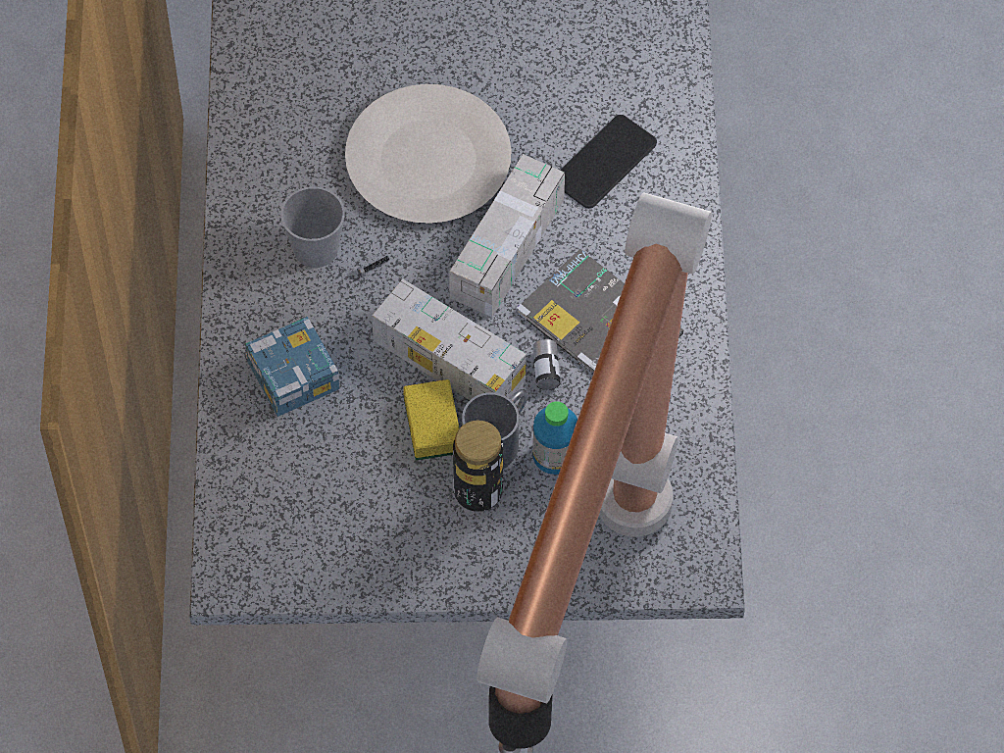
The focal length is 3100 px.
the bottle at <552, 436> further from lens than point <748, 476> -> no
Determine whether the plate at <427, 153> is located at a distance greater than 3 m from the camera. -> yes
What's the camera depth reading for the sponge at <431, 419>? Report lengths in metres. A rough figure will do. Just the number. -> 4.2
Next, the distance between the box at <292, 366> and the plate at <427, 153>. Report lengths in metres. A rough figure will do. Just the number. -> 0.4
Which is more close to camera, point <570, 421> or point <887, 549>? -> point <570, 421>
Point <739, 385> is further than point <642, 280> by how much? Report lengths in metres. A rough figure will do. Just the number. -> 1.4
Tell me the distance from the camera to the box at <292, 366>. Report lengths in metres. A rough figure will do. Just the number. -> 4.2
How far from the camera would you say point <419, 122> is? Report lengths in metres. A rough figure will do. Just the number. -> 4.4
